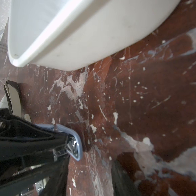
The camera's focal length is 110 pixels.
Report the horizontal and vertical correction that brings the gripper in line with the tray located at (105,33). [inches] Number only. Positive means right and up. +0.5, +3.6
How far does the tray located at (105,33) lie from the point of view of this shot, in inches? Number only. 2.7
